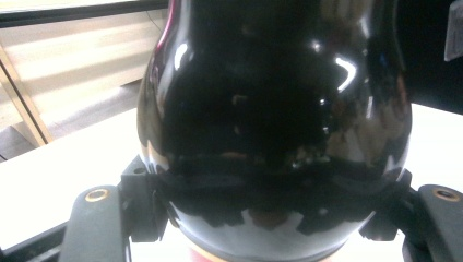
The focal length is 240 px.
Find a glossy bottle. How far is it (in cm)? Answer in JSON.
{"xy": [275, 111], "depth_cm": 5.1}
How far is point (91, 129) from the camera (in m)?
0.357
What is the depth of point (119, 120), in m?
0.376
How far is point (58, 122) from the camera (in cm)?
125.0
